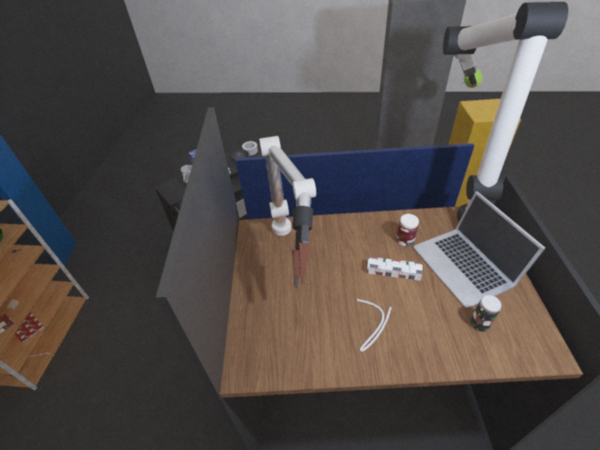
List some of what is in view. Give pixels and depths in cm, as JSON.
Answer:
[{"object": "jar", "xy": [407, 229], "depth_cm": 142.7}, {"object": "box", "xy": [394, 268], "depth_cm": 137.3}]

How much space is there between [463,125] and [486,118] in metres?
0.157

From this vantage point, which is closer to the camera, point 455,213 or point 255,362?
point 255,362

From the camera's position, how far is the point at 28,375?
2.181m

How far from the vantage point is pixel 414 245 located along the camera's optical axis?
148.2 cm

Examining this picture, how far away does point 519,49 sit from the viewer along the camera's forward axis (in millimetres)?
1128

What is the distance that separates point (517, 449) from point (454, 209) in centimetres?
120.1

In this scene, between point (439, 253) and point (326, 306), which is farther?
point (439, 253)

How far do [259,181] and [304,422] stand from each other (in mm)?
1242

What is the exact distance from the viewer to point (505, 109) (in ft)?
4.048

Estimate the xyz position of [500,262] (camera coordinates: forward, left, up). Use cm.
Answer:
(136.0, -71.9, -13.6)

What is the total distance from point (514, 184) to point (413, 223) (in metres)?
0.455

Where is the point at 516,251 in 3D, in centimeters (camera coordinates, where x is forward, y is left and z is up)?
(129.5, -73.8, -9.1)

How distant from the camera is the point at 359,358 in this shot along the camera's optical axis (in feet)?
3.894

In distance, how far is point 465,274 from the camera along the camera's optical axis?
4.498 ft

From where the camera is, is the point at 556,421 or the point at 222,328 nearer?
the point at 222,328

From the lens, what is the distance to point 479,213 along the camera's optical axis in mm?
1408

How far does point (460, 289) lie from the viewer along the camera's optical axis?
133.1cm
